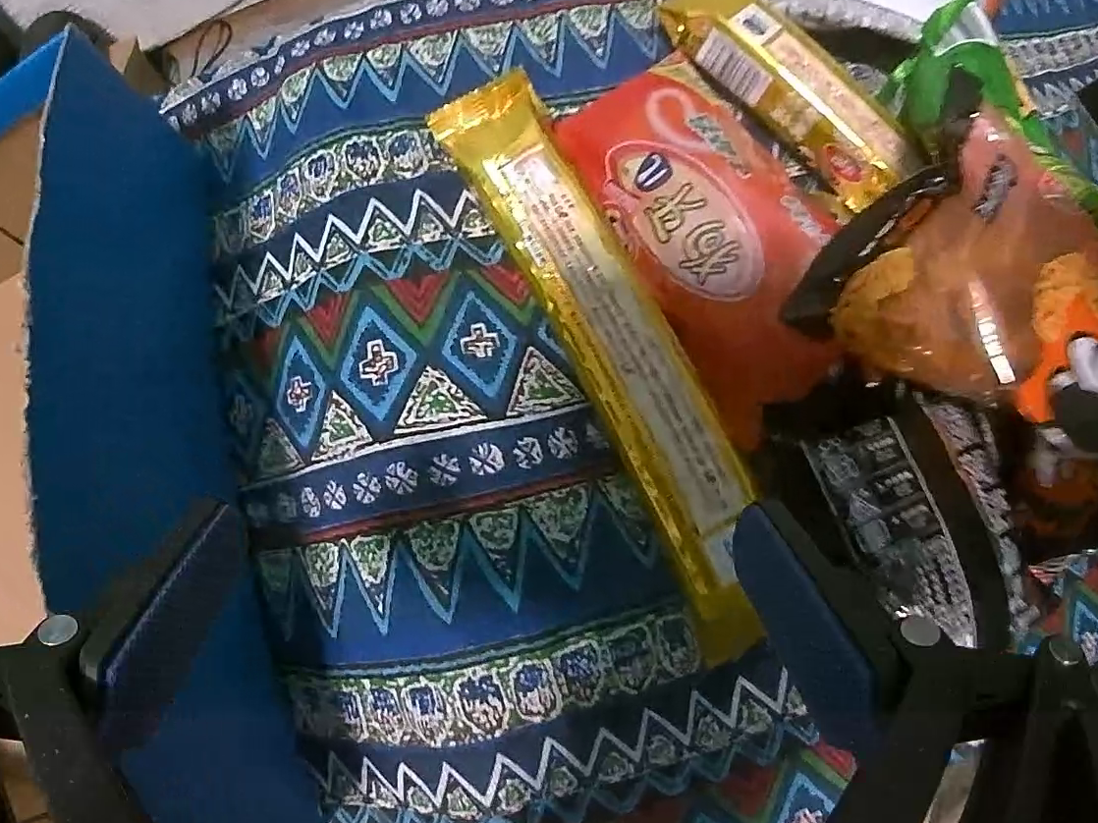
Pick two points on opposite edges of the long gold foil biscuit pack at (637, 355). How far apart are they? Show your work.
Real size ≈ 3.1 cm
Edge pixels: (584, 383), (675, 336)
Size in the image = √((675 - 584)² + (383 - 336)²) = 102 px
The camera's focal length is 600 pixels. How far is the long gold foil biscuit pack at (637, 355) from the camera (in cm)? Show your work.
Distance = focal length · real size / size in the image = 600 · 3.1 / 102 = 18.2 cm
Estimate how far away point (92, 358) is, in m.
0.15
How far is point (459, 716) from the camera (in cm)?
16.6
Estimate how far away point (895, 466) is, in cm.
14.2
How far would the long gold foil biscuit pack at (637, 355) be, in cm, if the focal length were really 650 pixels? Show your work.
Distance = focal length · real size / size in the image = 650 · 3.1 / 102 = 19.8 cm
